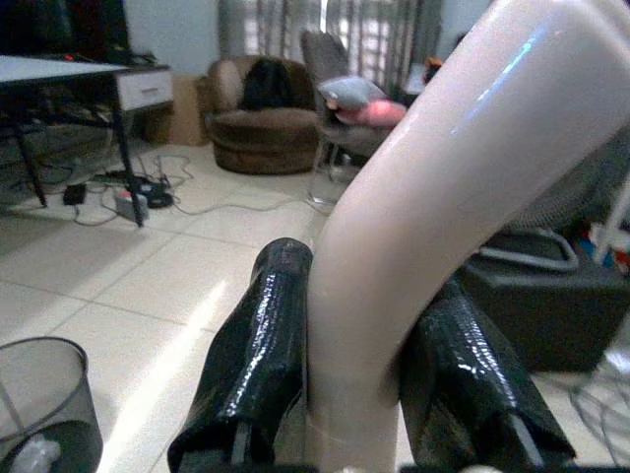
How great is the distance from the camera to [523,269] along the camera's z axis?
992mm

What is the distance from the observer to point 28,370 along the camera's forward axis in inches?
31.51

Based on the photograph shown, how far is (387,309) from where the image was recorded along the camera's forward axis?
66 millimetres

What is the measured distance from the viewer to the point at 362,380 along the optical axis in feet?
0.24

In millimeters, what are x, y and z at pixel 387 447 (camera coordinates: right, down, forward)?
(15, 46, 86)

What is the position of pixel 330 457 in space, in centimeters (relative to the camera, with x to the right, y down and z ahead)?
(0.3, 4.5, 8.0)

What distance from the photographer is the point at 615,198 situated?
46.59 inches

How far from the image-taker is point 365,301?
0.216 ft

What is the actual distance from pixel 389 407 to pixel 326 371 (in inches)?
0.66

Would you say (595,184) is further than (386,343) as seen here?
Yes

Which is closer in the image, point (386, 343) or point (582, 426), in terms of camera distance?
point (386, 343)

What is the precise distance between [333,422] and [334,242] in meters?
0.04

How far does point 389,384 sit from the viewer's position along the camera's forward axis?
75mm

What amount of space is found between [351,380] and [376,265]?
0.02 meters

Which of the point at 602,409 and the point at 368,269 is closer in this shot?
the point at 368,269

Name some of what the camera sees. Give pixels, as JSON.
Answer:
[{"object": "brown armchair", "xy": [262, 122]}]

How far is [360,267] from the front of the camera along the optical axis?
65 millimetres

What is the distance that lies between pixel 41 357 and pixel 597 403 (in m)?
1.27
